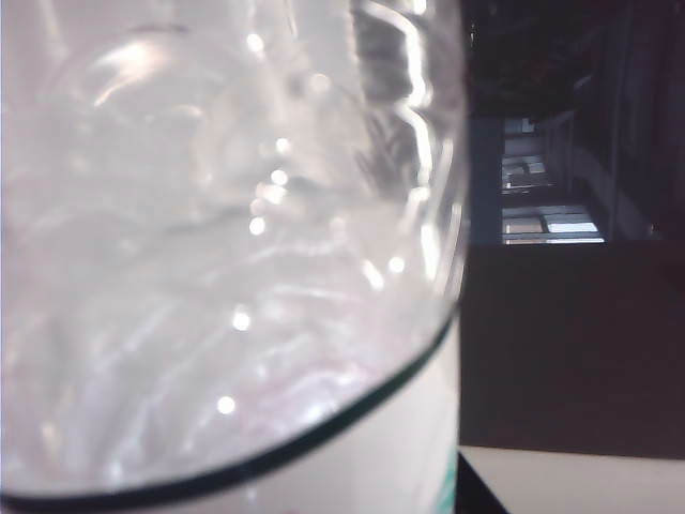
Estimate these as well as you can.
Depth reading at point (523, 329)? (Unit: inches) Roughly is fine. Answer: 21
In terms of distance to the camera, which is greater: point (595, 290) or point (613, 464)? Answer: point (613, 464)
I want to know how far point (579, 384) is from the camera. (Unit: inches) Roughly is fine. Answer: 22
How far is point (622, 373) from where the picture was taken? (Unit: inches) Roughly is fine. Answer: 21
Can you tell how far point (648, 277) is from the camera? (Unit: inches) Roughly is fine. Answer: 19
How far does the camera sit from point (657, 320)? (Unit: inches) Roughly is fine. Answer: 19
